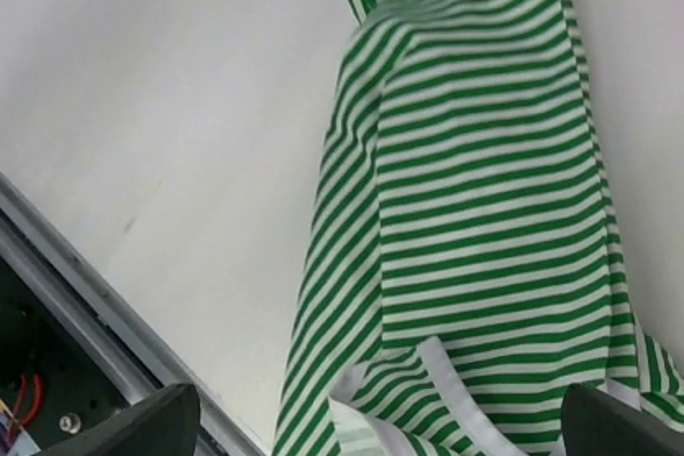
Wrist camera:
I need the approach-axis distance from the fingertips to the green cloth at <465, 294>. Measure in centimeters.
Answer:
14.5
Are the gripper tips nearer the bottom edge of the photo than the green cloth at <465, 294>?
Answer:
yep
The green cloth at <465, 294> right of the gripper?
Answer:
yep
